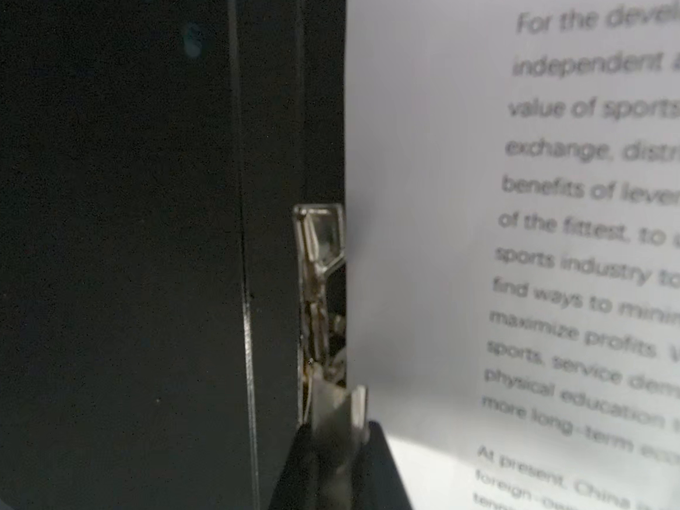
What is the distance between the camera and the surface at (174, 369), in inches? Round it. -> Around 5 inches
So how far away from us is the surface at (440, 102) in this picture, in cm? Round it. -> Around 8 centimetres
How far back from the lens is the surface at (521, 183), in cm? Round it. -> Around 8 centimetres
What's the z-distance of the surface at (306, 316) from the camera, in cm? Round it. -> Around 10 centimetres
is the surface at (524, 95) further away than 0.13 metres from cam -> No
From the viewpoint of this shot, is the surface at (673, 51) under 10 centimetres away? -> Yes
